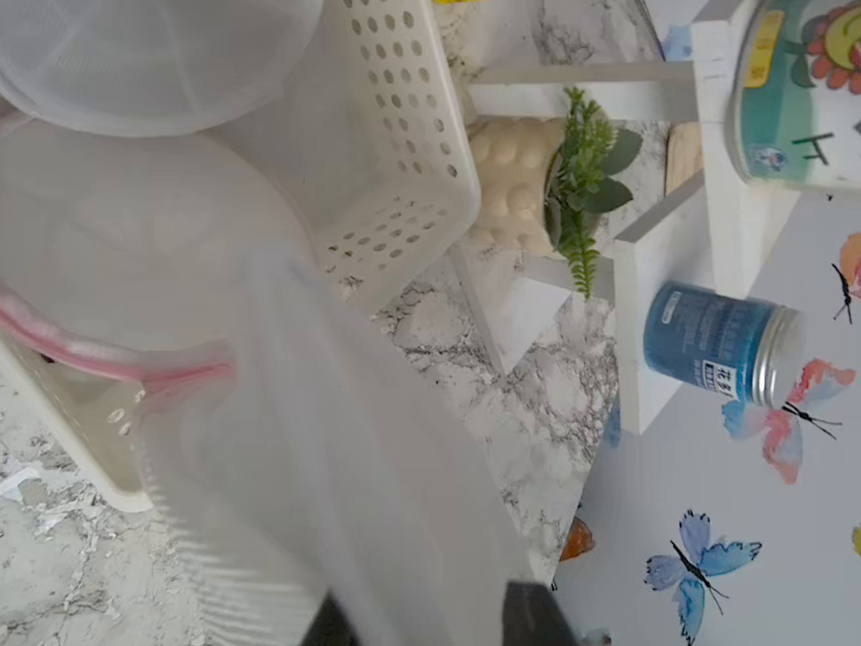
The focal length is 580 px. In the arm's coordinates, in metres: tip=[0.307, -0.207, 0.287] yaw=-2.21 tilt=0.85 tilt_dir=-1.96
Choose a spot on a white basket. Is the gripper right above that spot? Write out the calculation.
White basket: pixel (361, 145)
Going straight down, the gripper lands at: (5, 284)
Error right in the image: about 0.203 m
Error up in the image: about 0.049 m
Image right, in the arm's axes = (cos(yaw), sin(yaw)) = (cos(-2.21), sin(-2.21)) = (-0.597, -0.803)
Image up, in the arm's axes = (-sin(yaw), cos(yaw)) = (0.803, -0.597)
Move = error right * image right + error up * image up = 0.203 * (-0.597, -0.803) + 0.049 * (0.803, -0.597) = (-0.082, -0.192) m
Goal = tip + move = (0.307, -0.207) + (-0.082, -0.192) = (0.225, -0.399) m
Distance to move = sqrt((-0.082)^2 + (-0.192)^2) = 0.209 m
Lined up (within 0.02 m)? 0.209 >= 0.02, so no
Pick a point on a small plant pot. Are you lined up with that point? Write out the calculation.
Small plant pot: pixel (511, 145)
Going straight down, the gripper lands at: (5, 284)
Error right in the image: about 0.291 m
Error up in the image: about 0.047 m
Image right, in the arm's axes = (cos(yaw), sin(yaw)) = (cos(-2.21), sin(-2.21)) = (-0.597, -0.803)
Image up, in the arm's axes = (-sin(yaw), cos(yaw)) = (0.803, -0.597)
Move = error right * image right + error up * image up = 0.291 * (-0.597, -0.803) + 0.047 * (0.803, -0.597) = (-0.136, -0.262) m
Goal = tip + move = (0.307, -0.207) + (-0.136, -0.262) = (0.171, -0.469) m
Distance to move = sqrt((-0.136)^2 + (-0.262)^2) = 0.295 m
Lined up (within 0.02 m)? 0.295 >= 0.02, so no
